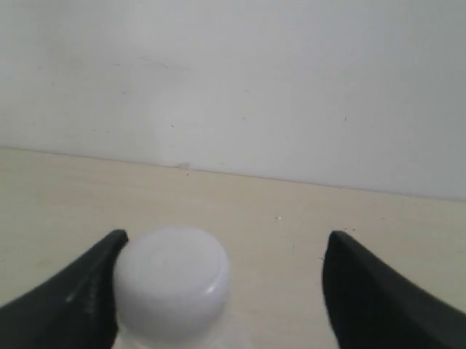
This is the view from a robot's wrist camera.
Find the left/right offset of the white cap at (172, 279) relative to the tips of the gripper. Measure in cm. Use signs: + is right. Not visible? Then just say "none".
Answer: -1.5
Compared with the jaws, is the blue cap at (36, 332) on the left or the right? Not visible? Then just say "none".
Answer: none
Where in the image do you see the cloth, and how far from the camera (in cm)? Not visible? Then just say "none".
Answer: none
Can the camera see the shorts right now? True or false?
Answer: False
